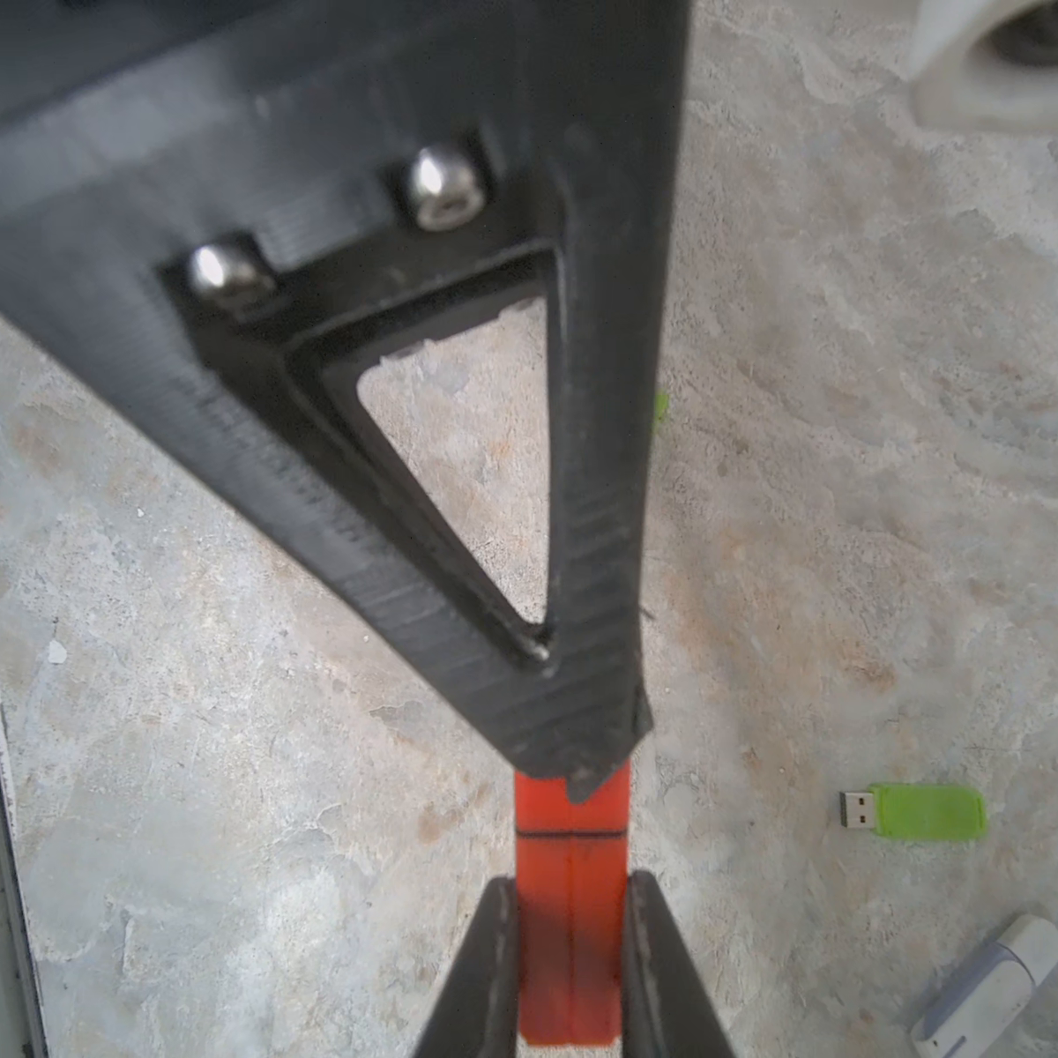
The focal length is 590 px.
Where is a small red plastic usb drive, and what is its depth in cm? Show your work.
Position in the image: (570, 839)
Edges: (519, 906), (624, 905)
Apparent size = √((624 - 519)² + (906 - 905)²) = 105 px
Actual size ≈ 1.5 cm
Distance = focal length · actual size / apparent size = 590 · 1.5 / 105 = 8.4 cm
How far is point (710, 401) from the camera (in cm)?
26.1
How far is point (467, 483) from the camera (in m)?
0.24
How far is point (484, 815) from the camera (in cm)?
22.0
